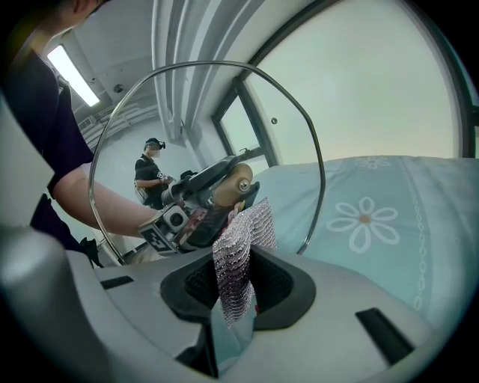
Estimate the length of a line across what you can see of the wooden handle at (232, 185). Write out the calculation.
Actual span ≈ 3.1 cm
Opposite edges: (225, 179), (242, 194)
Apparent span = √((242 − 225)² + (194 − 179)²) = 23 px
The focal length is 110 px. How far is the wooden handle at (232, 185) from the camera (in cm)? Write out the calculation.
Depth = focal length × actual span ÷ apparent span = 110 × 3.1 ÷ 23 = 14.8 cm
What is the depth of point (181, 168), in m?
2.678
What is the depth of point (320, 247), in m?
0.157
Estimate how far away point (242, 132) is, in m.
1.540
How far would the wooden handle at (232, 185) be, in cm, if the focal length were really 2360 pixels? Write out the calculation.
Depth = focal length × actual span ÷ apparent span = 2360 × 3.1 ÷ 23 = 318.1 cm
